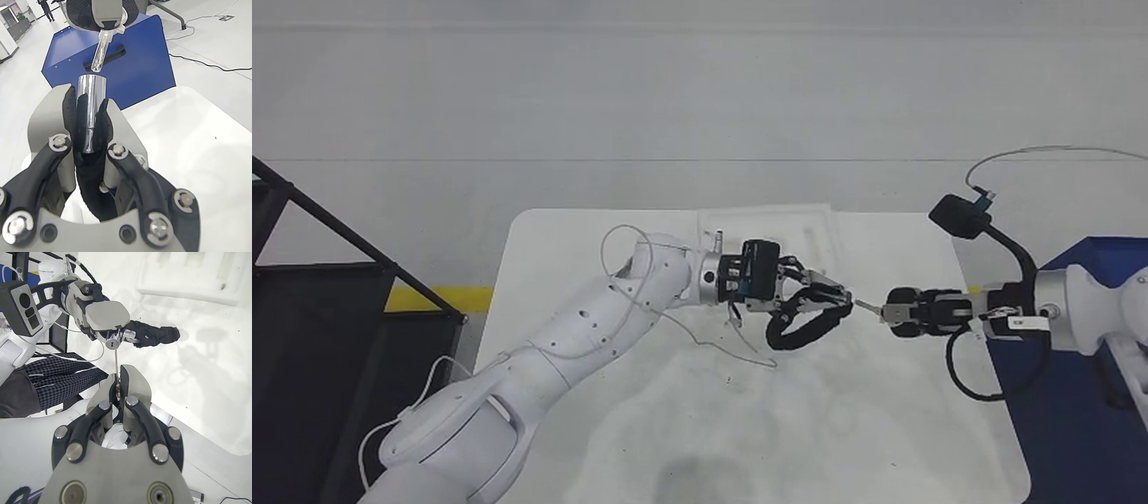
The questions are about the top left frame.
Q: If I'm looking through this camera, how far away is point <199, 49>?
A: ~1979 millimeters
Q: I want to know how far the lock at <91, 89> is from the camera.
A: ~113 millimeters
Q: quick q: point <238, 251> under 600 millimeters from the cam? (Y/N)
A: Y
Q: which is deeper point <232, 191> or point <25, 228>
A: point <232, 191>
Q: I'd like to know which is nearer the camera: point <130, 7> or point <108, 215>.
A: point <108, 215>
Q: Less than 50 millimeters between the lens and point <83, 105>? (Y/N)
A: N
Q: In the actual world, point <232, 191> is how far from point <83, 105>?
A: ~350 millimeters
